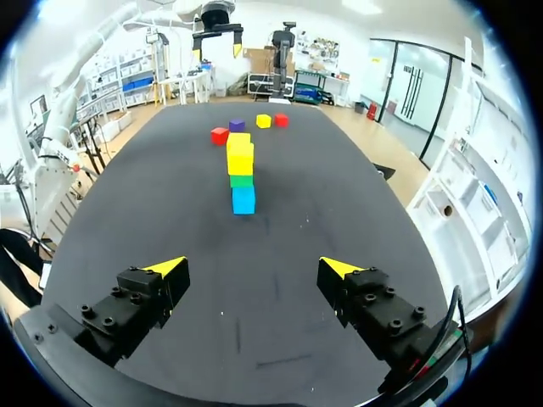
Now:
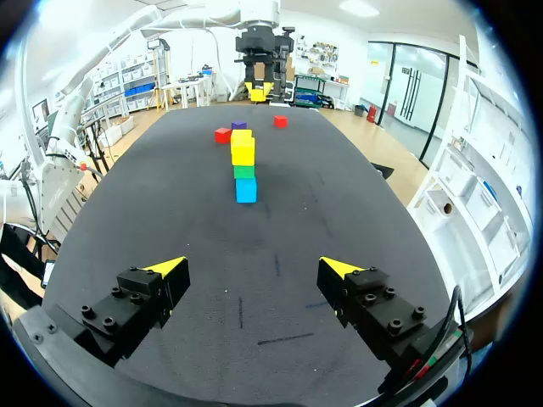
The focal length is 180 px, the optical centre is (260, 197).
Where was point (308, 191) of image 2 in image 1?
[309, 198]
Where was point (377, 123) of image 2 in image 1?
[377, 120]
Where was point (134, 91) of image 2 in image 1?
[132, 85]
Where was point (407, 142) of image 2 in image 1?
[407, 141]
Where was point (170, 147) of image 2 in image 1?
[165, 148]
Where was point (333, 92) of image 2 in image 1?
[334, 89]
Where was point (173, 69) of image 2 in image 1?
[172, 64]
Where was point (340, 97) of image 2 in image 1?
[340, 93]
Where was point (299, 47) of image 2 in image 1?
[299, 43]
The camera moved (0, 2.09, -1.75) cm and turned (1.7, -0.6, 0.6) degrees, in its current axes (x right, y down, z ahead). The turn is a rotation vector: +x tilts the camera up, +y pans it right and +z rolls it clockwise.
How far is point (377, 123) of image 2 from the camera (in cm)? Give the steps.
Same point in image 1: (377, 120)
Lens distortion: too large to triangulate
Depth by eye ≈ 344.6 cm
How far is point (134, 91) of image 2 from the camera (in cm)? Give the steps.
Same point in image 1: (132, 85)
Lens distortion: too large to triangulate
Depth by eye ≈ 305.4 cm
